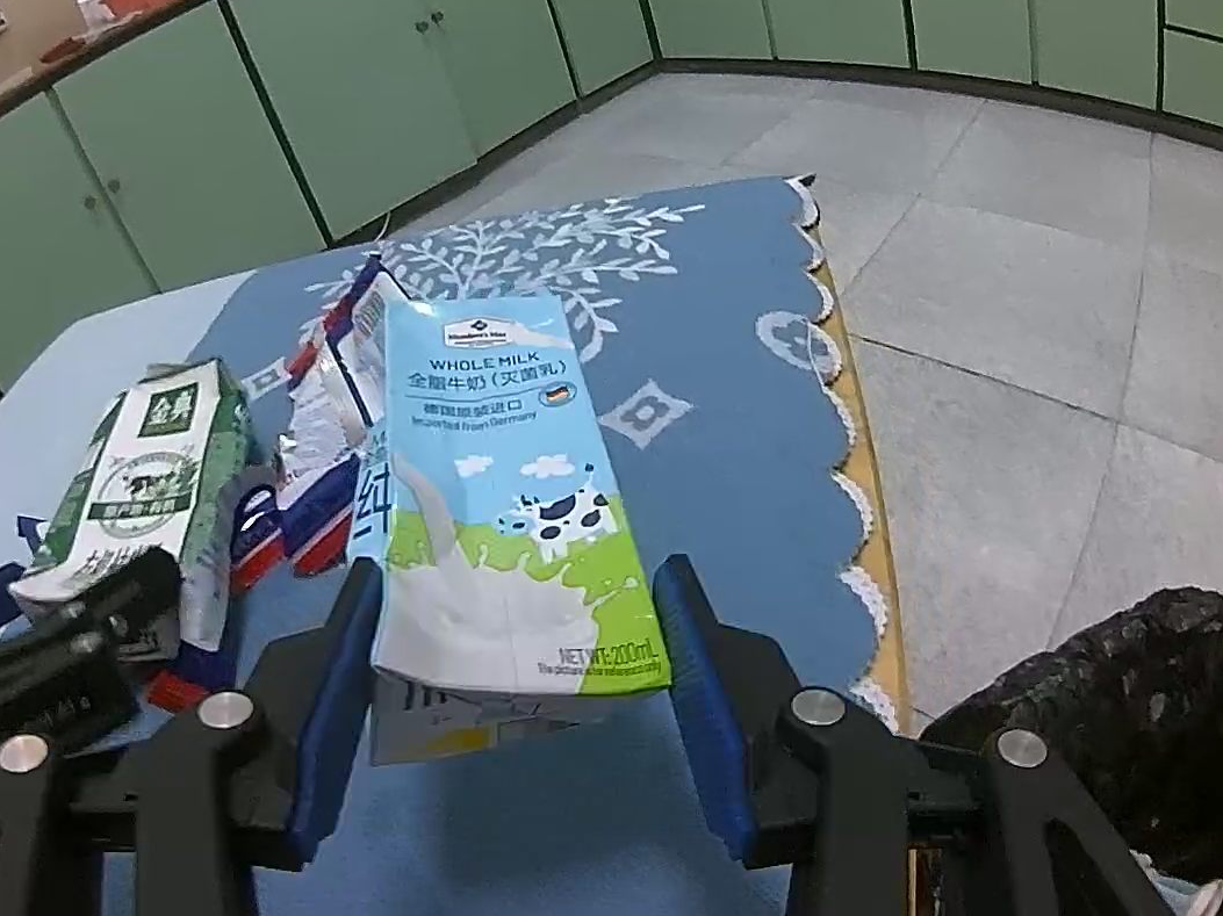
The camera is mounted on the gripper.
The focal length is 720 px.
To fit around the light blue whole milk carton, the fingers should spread 5 cm.
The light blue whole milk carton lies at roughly 14 cm from the camera.
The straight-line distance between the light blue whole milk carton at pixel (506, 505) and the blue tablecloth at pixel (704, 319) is 15 cm.
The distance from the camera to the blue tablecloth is 26 cm.
